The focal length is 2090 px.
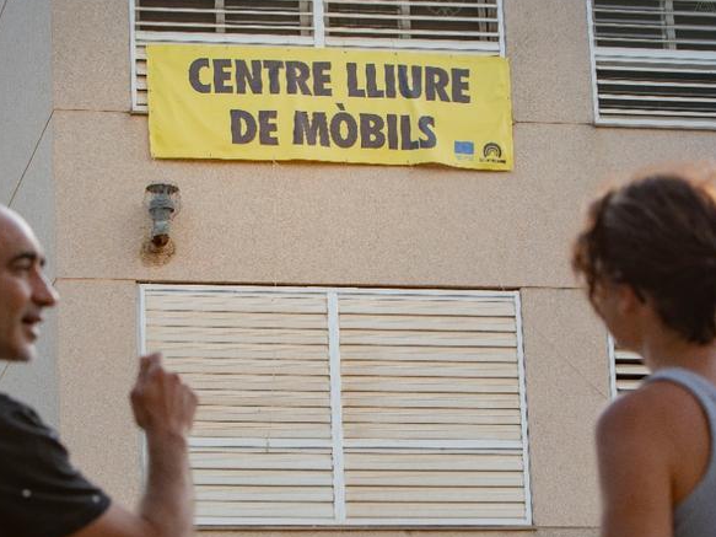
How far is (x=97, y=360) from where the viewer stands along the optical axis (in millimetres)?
13090

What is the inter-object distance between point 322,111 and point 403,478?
2.46 m

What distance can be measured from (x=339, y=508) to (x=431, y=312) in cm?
143

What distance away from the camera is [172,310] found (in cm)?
1327

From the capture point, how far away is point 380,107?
13.8 metres

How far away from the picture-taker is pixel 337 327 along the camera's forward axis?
44.3 feet

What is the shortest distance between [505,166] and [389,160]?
0.80m

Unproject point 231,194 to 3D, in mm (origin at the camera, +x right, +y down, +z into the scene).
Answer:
(-822, -479, 13549)

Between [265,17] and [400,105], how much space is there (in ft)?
3.52

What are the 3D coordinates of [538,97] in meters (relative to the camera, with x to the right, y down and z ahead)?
(1.22, -1.15, 14.15)

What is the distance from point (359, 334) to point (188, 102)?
6.14 ft

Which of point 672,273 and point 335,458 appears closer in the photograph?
point 672,273

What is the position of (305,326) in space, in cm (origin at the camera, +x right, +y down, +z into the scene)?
(-34, 37, 1345)

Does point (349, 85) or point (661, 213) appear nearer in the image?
point (661, 213)

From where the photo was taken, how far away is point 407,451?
44.0ft

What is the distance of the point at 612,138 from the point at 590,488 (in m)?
2.41

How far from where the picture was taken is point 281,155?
1362 cm

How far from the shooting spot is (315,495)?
43.4 feet

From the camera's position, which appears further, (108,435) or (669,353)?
(108,435)

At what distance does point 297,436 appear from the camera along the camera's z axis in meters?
13.3

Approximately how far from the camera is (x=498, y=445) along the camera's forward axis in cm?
1361
